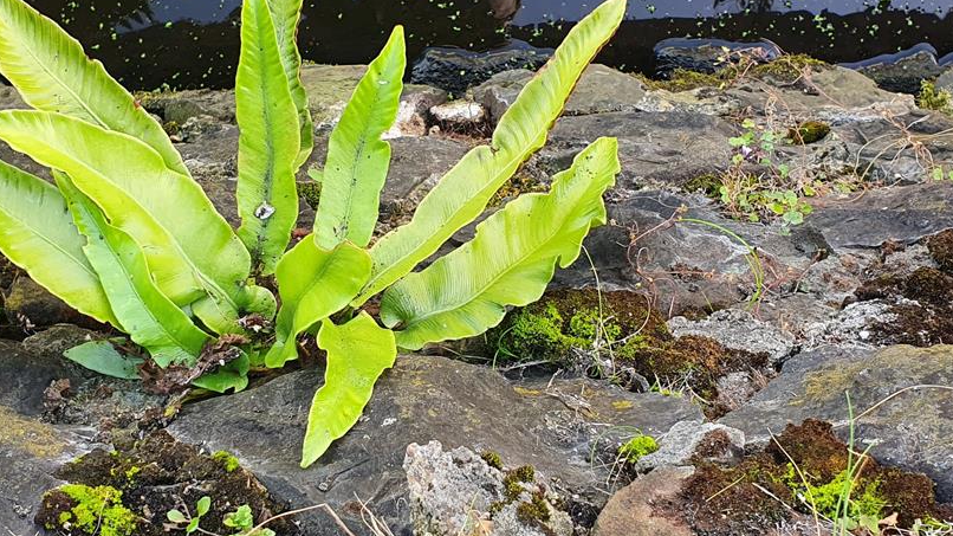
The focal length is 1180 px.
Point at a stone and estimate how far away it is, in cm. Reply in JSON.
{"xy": [425, 415], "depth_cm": 57.4}
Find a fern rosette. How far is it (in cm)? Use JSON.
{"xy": [254, 262], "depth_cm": 70.1}
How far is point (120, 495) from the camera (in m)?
0.55
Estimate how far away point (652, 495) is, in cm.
54.2
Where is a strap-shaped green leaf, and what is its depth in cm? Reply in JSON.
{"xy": [265, 134], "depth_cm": 68.0}
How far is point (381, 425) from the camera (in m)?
0.57
